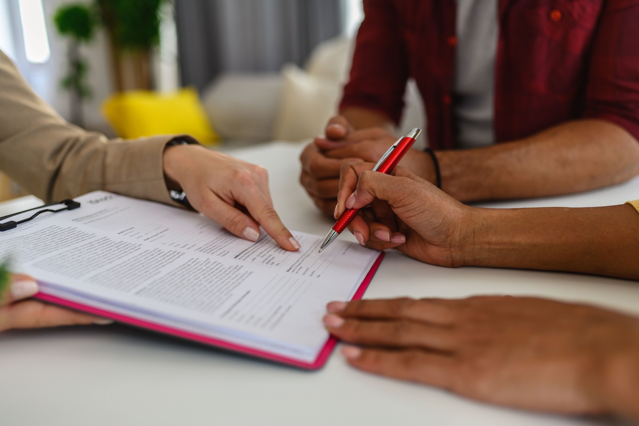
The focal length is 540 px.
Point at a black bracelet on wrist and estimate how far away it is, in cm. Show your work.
Location: (179, 193)
Edges: (176, 137), (181, 204)
Apparent span = sqrt((181 - 176)**2 + (204 - 137)**2) = 67 px
Actual span ~ 7.2 cm
Depth = focal length * actual span / apparent span = 540 * 7.2 / 67 = 58.0 cm
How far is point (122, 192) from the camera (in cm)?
59.9
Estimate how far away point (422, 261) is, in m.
0.504
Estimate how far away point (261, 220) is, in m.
0.520
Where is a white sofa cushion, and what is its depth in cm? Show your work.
Location: (243, 105)
Edges: (207, 114), (280, 95)
Apparent span = sqrt((280 - 207)**2 + (114 - 95)**2) = 75 px
Actual span ~ 27.7 cm
Depth = focal length * actual span / apparent span = 540 * 27.7 / 75 = 199.4 cm
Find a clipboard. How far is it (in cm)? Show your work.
Location: (215, 341)
Edges: (34, 298), (335, 338)
Apparent span = sqrt((335 - 34)**2 + (338 - 298)**2) = 304 px
Actual span ~ 21.1 cm
Depth = focal length * actual span / apparent span = 540 * 21.1 / 304 = 37.5 cm
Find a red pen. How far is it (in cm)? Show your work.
Location: (379, 167)
Edges: (319, 252), (415, 127)
Apparent span = sqrt((415 - 319)**2 + (252 - 127)**2) = 158 px
Actual span ~ 15.5 cm
Depth = focal length * actual span / apparent span = 540 * 15.5 / 158 = 53.0 cm
